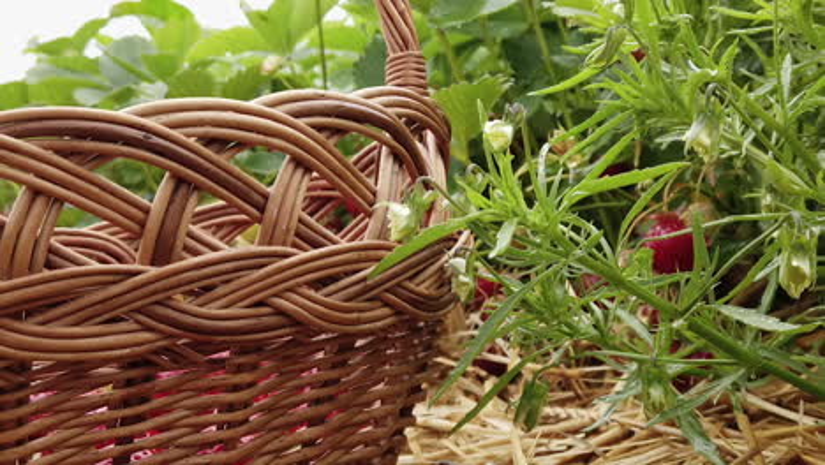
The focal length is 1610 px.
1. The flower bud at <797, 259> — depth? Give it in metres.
I'd say 0.499 m.
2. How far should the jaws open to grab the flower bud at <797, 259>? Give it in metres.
roughly 0.011 m
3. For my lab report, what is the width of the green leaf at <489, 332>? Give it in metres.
Around 0.005 m across.
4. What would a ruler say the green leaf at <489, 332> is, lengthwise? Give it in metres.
0.058 m end to end.
